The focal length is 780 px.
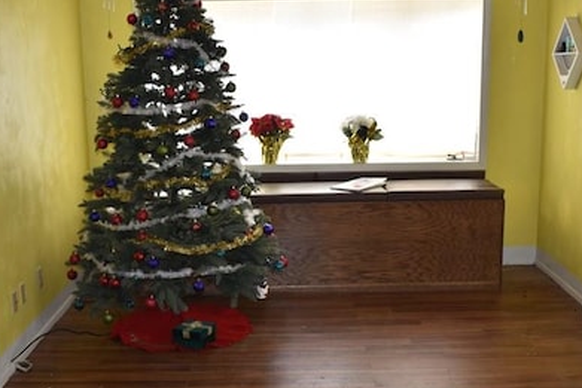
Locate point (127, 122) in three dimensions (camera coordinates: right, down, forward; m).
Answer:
(-0.91, -0.40, 4.38)

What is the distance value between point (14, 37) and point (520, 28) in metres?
3.45

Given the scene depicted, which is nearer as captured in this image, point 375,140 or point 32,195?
point 32,195

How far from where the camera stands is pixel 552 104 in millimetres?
5579

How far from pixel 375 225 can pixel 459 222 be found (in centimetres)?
56

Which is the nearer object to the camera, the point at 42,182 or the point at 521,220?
the point at 42,182

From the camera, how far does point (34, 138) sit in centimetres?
455

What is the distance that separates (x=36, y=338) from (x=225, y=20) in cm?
259

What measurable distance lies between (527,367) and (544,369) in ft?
0.26

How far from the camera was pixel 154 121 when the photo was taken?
14.2 feet

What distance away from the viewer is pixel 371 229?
520 cm

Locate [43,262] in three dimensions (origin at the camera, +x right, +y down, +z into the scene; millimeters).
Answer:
(-1476, 409, 4652)

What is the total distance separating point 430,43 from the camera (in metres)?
5.67

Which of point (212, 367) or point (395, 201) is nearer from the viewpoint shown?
point (212, 367)

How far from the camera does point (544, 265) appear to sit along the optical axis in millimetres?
5752

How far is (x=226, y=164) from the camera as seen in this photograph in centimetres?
442

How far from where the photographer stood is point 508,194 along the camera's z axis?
19.2 ft

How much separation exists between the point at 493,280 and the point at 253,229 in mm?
1822

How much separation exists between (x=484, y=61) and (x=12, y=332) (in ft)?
11.9

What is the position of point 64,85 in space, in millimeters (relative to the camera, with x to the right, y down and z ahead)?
(-1504, -721, 5221)

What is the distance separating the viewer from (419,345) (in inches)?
170
